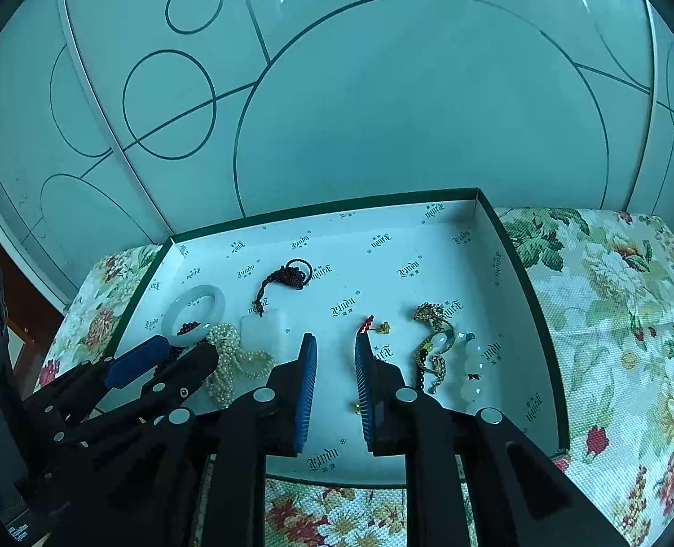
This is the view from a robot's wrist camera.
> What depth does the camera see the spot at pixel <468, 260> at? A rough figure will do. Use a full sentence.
The z-distance from the camera to the spot at pixel <468, 260> is 20 centimetres.
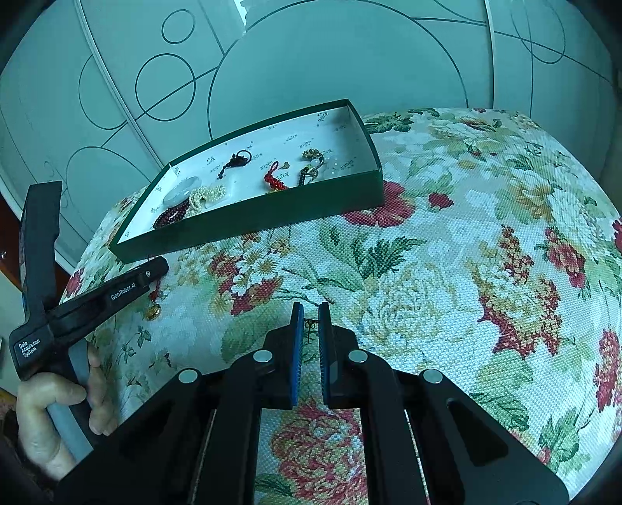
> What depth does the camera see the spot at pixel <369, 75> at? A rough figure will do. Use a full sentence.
The z-distance from the camera to the spot at pixel <369, 75> is 31 centimetres.
